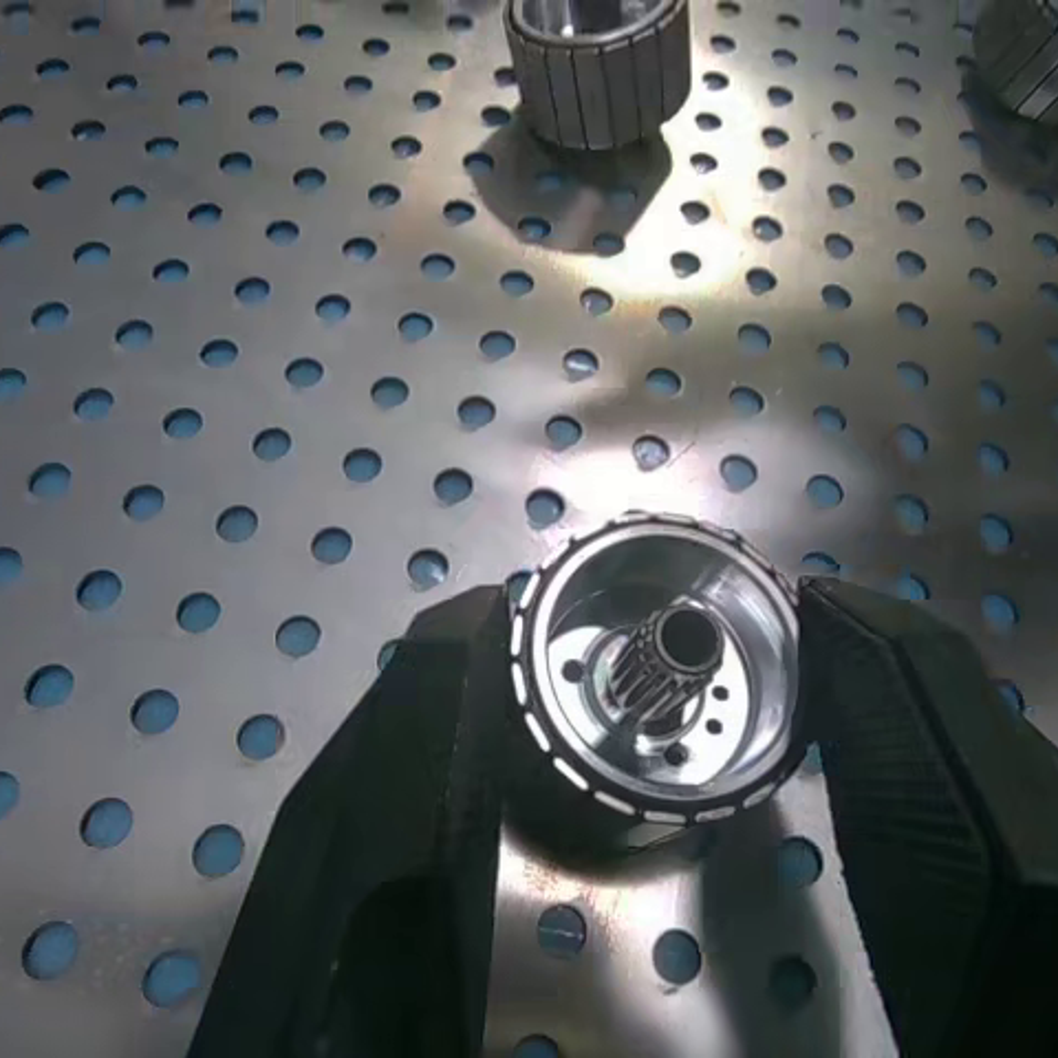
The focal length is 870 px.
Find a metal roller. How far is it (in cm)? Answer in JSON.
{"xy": [598, 65], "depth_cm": 16.0}
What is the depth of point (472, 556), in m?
0.13
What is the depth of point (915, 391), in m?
0.16
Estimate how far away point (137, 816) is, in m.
0.11
